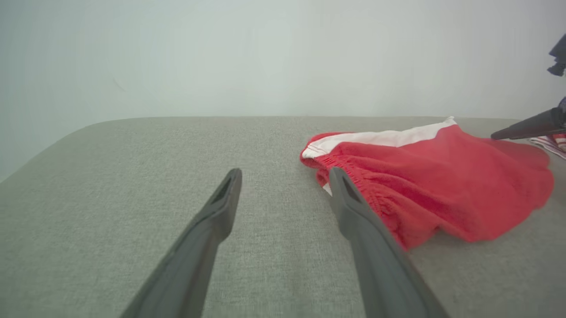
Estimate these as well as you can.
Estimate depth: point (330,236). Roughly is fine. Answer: Around 19 cm.
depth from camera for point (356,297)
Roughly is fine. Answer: Somewhere near 15 cm.
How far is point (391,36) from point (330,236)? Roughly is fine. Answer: That's roughly 53 cm.
